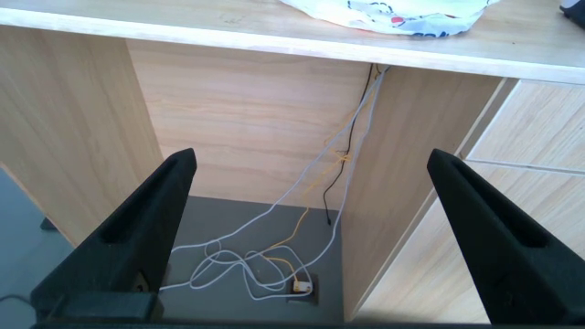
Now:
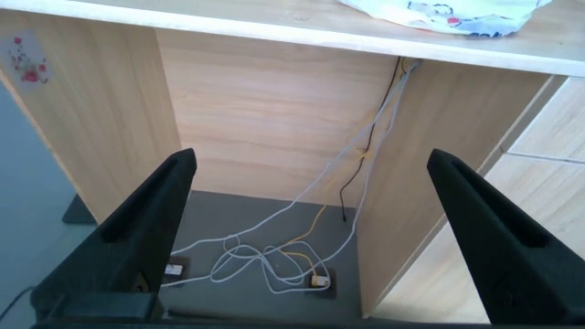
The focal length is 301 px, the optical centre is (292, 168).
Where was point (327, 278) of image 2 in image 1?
[309, 283]
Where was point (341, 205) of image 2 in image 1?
[325, 207]
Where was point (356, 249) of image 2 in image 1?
[340, 254]
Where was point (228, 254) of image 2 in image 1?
[209, 260]
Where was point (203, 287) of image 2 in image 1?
[182, 294]
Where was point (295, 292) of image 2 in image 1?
[276, 299]
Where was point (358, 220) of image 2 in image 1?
[340, 223]
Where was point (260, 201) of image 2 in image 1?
[243, 205]
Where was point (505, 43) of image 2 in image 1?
[454, 44]
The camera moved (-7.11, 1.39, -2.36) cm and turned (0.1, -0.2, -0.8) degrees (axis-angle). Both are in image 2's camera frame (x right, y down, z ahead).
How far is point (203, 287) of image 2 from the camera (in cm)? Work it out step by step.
In image 1: (182, 294)
Lens distortion: small
Corrected for the turn = (182, 294) rotated by (-0.1, 0.2, 0.8) degrees = (181, 293)
Parallax in x = 181 - 203 = -22 px
Pixels from centre = 181 - 292 = -111 px
Depth = (focal length * move right - pixels from centre * move ahead) / parallax = (301 * (-7.11) - (-111) * (-2.36)) / (-22) = (-2140.11 - 261.96) / (-22) = -2402.07 / (-22) = 109.2 cm
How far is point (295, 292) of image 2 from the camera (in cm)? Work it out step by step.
In image 1: (276, 299)
Lens distortion: small
Corrected for the turn = (276, 299) rotated by (-0.1, 0.2, 0.8) degrees = (275, 299)
Parallax in x = 275 - 295 = -20 px
Pixels from centre = 275 - 292 = -17 px
Depth = (focal length * move right - pixels from centre * move ahead) / parallax = (301 * (-7.11) - (-17) * (-2.36)) / (-20) = (-2140.11 - 40.12) / (-20) = -2180.23 / (-20) = 109.0 cm
